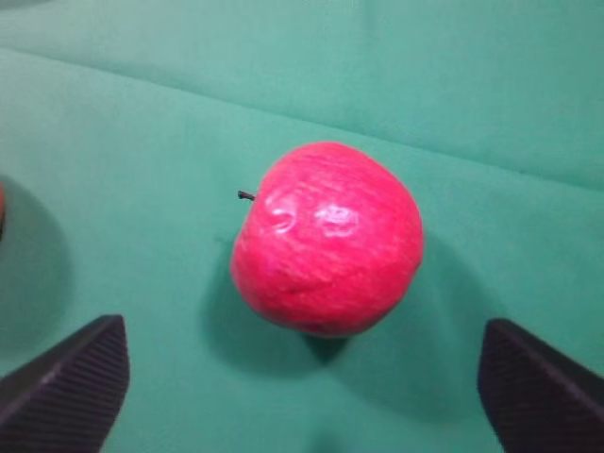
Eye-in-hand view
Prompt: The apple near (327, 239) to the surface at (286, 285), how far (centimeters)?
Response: approximately 2 centimeters

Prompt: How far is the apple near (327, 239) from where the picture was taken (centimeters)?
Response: approximately 15 centimeters

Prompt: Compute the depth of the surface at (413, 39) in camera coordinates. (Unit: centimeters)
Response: approximately 24 centimeters

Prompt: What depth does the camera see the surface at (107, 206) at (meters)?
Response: approximately 0.23 meters

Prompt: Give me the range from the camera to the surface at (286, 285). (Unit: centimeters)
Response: approximately 16 centimeters

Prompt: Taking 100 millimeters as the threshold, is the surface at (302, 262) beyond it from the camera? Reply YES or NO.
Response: YES

